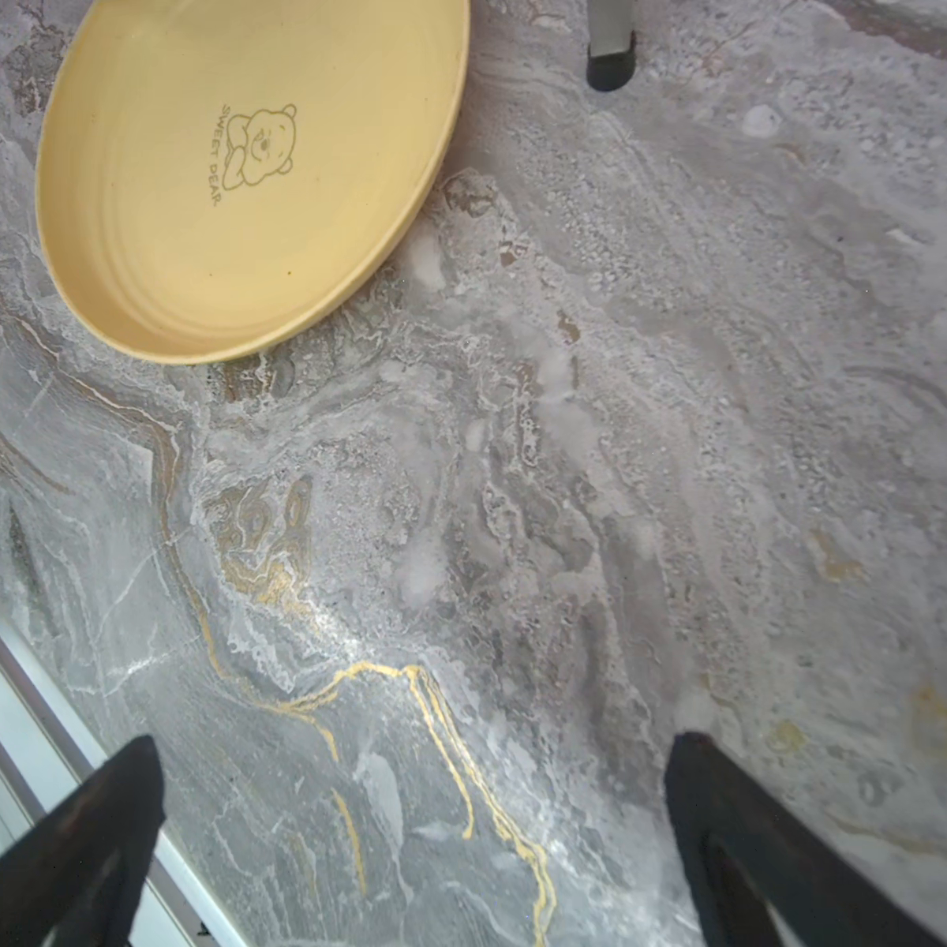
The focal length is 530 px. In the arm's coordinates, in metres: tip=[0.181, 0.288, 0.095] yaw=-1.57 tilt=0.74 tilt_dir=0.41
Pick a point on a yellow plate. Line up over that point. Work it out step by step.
Yellow plate: at (247, 181)
Where the gripper would land: (494, 679)
Error right in the picture ≈ -0.097 m
Error up in the picture ≈ 0.186 m
Picture right, in the arm's axes = (cos(yaw), sin(yaw)) = (cos(-1.57), sin(-1.57)) = (0.001, -1.000)
Picture up, in the arm's axes = (-sin(yaw), cos(yaw)) = (1.000, 0.001)
Move = error right × picture right + error up × picture up = -0.097 × (0.001, -1.000) + 0.186 × (1.000, 0.001) = (0.186, 0.097) m
New position = tip + move = (0.181, 0.288) + (0.186, 0.097) = (0.367, 0.385) m
Distance to move = √(0.186² + 0.097²) = 0.210 m
Lined up before the move (within 0.02 m)? 0.210 ≥ 0.02, so no
